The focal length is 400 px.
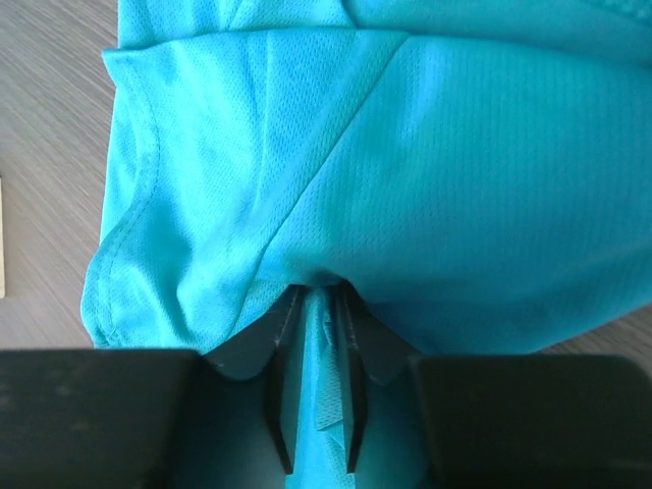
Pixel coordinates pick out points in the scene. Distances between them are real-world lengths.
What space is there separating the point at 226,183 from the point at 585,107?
10.9cm

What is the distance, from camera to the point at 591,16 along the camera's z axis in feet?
0.30

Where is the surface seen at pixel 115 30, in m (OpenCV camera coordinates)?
(-0.105, -0.106, 0.196)

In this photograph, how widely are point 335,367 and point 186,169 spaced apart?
93mm

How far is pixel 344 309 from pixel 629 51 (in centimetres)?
9.3

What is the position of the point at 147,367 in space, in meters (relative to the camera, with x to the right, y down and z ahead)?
(-0.016, 0.011, 0.035)

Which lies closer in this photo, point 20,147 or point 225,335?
point 225,335

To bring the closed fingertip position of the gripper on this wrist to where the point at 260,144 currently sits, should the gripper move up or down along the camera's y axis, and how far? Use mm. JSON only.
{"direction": "up", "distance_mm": 50}

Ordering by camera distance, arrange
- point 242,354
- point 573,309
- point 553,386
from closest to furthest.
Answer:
point 553,386 → point 242,354 → point 573,309

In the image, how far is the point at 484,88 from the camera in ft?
0.32

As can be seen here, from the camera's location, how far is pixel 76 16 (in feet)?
0.70

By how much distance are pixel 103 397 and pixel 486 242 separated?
96 mm

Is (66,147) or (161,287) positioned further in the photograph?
(66,147)

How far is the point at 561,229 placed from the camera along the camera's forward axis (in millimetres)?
99

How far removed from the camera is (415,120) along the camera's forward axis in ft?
0.35

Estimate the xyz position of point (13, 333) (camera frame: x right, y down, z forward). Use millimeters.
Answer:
(-334, 95, 420)

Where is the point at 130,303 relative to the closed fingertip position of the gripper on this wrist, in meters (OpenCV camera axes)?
(-0.078, 0.006, 0.013)

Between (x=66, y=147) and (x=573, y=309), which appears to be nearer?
(x=573, y=309)

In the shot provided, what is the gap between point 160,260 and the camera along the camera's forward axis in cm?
15.9

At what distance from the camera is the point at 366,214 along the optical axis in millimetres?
113

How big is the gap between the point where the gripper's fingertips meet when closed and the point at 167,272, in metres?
0.06

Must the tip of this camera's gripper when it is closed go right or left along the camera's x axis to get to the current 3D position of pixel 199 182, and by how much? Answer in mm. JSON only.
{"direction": "left", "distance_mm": 46}

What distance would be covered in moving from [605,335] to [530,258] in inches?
1.17

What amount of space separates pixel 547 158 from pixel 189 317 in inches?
5.14

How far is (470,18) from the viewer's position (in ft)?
0.34

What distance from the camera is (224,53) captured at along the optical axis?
0.429 feet

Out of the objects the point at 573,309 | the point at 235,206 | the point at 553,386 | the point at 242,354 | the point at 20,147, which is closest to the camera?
the point at 553,386
